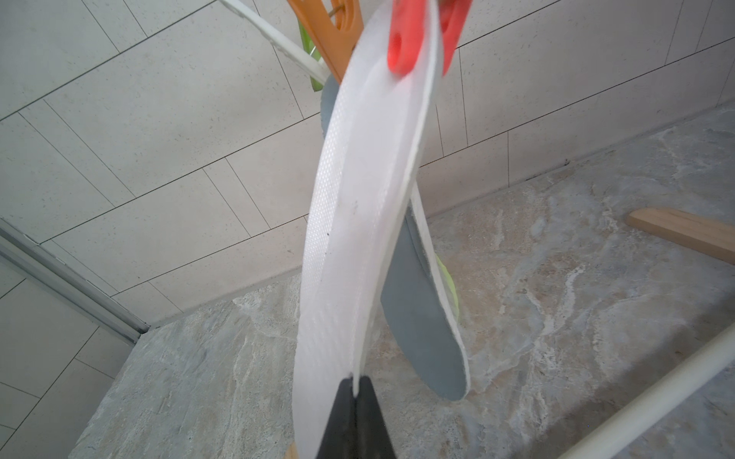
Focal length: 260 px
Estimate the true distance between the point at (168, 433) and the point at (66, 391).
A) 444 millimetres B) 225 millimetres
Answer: B
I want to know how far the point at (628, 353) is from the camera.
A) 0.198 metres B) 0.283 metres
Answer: A
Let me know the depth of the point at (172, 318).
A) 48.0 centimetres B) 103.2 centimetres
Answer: A
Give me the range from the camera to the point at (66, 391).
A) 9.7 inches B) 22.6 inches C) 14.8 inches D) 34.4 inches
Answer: C
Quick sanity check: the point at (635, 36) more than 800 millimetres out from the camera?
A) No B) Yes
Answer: A
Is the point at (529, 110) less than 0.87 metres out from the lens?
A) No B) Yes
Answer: B
